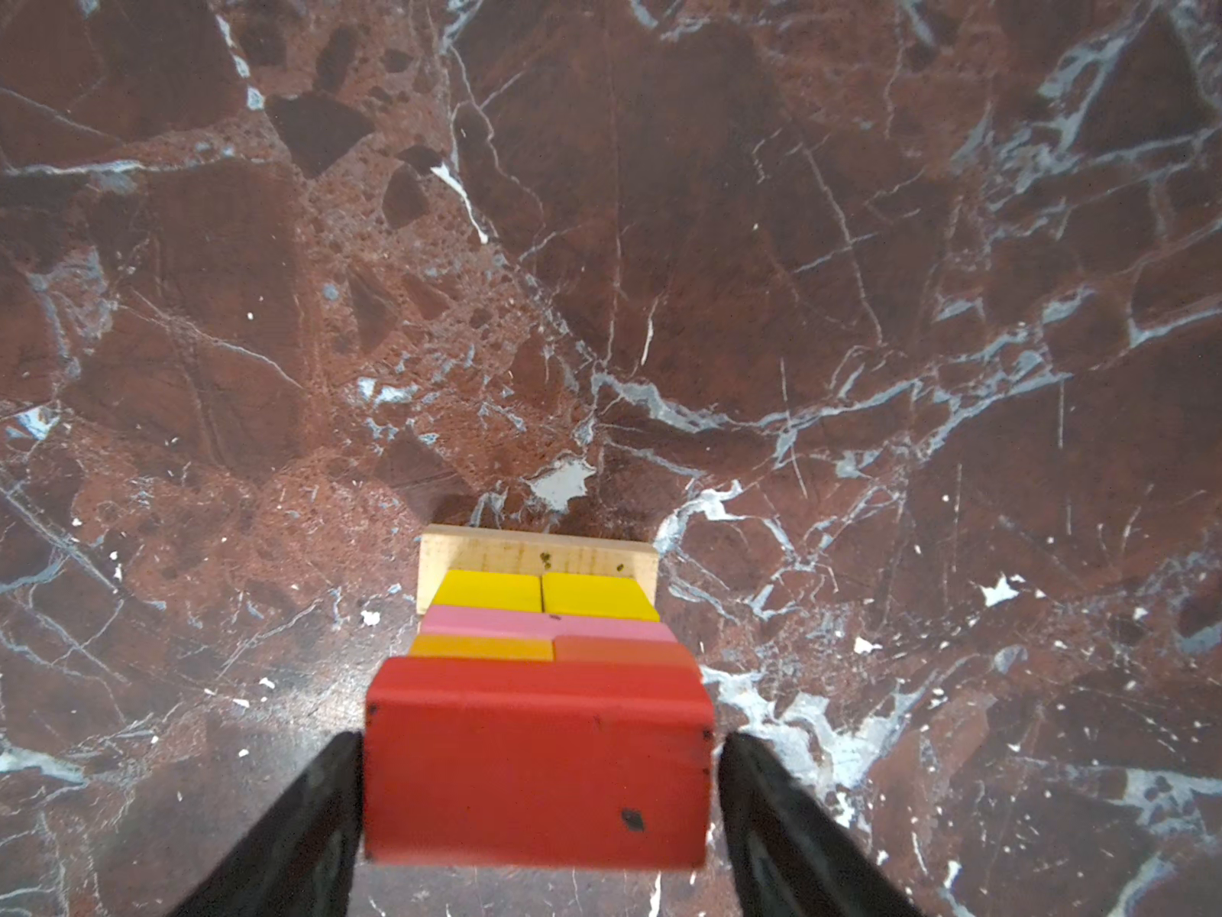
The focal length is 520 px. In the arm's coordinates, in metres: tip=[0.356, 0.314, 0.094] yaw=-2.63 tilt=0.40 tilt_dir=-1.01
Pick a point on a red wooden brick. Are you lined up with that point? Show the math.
Red wooden brick: pixel (538, 770)
Going straight down, the gripper lands at: (531, 758)
Offset right in the picture ≈ 0.001 m
Offset up in the picture ≈ 0.003 m
Picture right, in the arm's axes = (cos(yaw), sin(yaw)) = (cos(-2.63), sin(-2.63)) = (-0.872, -0.490)
Picture up, in the arm's axes = (-sin(yaw), cos(yaw)) = (0.490, -0.872)
Move = offset right × picture right + offset up × picture up = 0.001 × (-0.872, -0.490) + 0.003 × (0.490, -0.872) = (0.001, -0.003) m
Target = tip + move = (0.356, 0.314) + (0.001, -0.003) = (0.357, 0.311) m
Length of the move = √(0.001² + (-0.003)²) = 0.003 m
Lined up (within 0.02 m)? 0.003 < 0.02, so yes
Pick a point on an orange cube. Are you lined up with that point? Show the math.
Orange cube: pixel (482, 648)
Going straight down, the gripper lands at: (531, 758)
Offset right in the picture ≈ -0.010 m
Offset up in the picture ≈ 0.013 m
Picture right, in the arm's axes = (cos(yaw), sin(yaw)) = (cos(-2.63), sin(-2.63)) = (-0.872, -0.490)
Picture up, in the arm's axes = (-sin(yaw), cos(yaw)) = (0.490, -0.872)
Move = offset right × picture right + offset up × picture up = -0.010 × (-0.872, -0.490) + 0.013 × (0.490, -0.872) = (0.015, -0.006) m
Target = tip + move = (0.356, 0.314) + (0.015, -0.006) = (0.371, 0.308) m
Length of the move = √(0.015² + (-0.006)²) = 0.016 m
Lined up (within 0.02 m)? 0.016 < 0.02, so yes
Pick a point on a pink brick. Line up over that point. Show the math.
Pink brick: pixel (538, 625)
Going straight down, the gripper lands at: (531, 758)
Offset right in the picture ≈ 0.002 m
Offset up in the picture ≈ 0.013 m
Picture right, in the arm's axes = (cos(yaw), sin(yaw)) = (cos(-2.63), sin(-2.63)) = (-0.872, -0.490)
Picture up, in the arm's axes = (-sin(yaw), cos(yaw)) = (0.490, -0.872)
Move = offset right × picture right + offset up × picture up = 0.002 × (-0.872, -0.490) + 0.013 × (0.490, -0.872) = (0.005, -0.012) m
Target = tip + move = (0.356, 0.314) + (0.005, -0.012) = (0.361, 0.302) m
Length of the move = √(0.005² + (-0.012)²) = 0.013 m
Already lined up (within 0.02 m)? 0.013 < 0.02, so yes
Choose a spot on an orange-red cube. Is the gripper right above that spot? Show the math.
Orange-red cube: pixel (623, 650)
Going straight down, the gripper lands at: (531, 758)
Offset right in the picture ≈ 0.019 m
Offset up in the picture ≈ 0.012 m
Picture right, in the arm's axes = (cos(yaw), sin(yaw)) = (cos(-2.63), sin(-2.63)) = (-0.872, -0.490)
Picture up, in the arm's axes = (-sin(yaw), cos(yaw)) = (0.490, -0.872)
Move = offset right × picture right + offset up × picture up = 0.019 × (-0.872, -0.490) + 0.012 × (0.490, -0.872) = (-0.011, -0.020) m
Target = tip + move = (0.356, 0.314) + (-0.011, -0.020) = (0.345, 0.294) m
Length of the move = √((-0.011)² + (-0.020)²) = 0.023 m
Lined up (within 0.02 m)? 0.023 ≥ 0.02, so no
